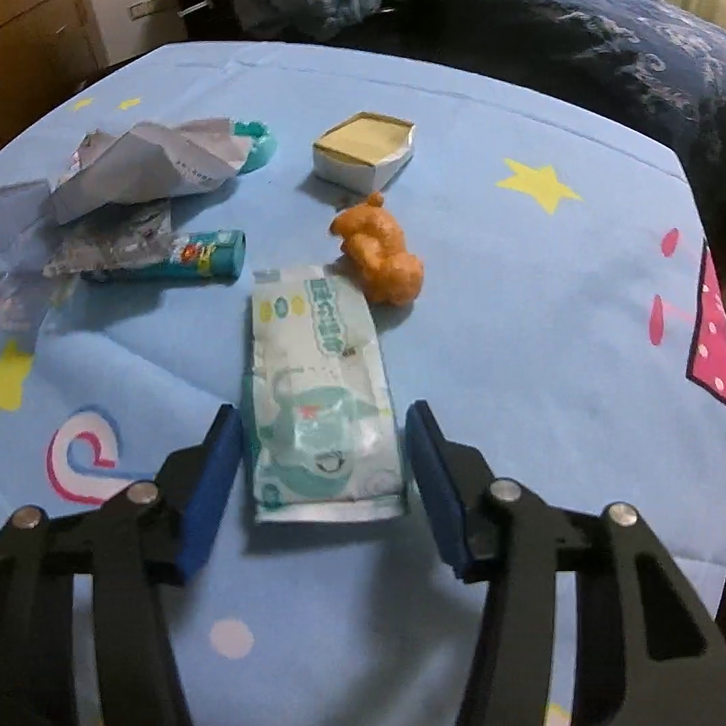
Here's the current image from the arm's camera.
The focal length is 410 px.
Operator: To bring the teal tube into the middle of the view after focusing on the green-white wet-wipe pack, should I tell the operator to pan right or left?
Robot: Left
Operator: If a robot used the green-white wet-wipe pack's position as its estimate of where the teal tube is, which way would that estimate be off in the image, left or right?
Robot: Right
